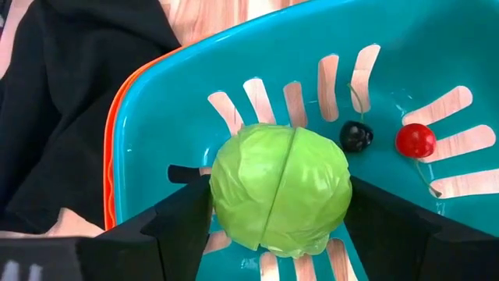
Hey, how wide's the round light green toy cabbage? Answer in a sentence.
Answer: The estimated width of the round light green toy cabbage is 4.9 centimeters.
In this picture, how far from the camera is the round light green toy cabbage? Answer in a sentence.
Answer: The estimated depth of the round light green toy cabbage from the camera is 8.1 centimeters.
